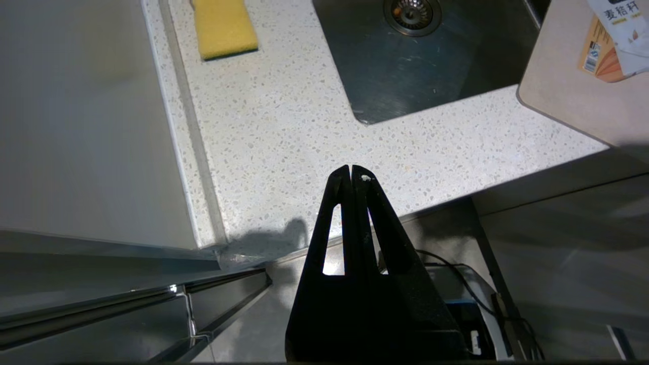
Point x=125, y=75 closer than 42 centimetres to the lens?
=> yes
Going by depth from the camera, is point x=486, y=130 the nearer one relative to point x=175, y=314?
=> no
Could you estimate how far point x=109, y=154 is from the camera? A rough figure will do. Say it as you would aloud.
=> sixteen centimetres
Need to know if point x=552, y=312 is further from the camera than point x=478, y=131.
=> yes
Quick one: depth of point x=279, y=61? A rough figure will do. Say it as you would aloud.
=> thirty-five centimetres
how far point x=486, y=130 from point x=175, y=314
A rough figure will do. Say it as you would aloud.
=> thirty-six centimetres
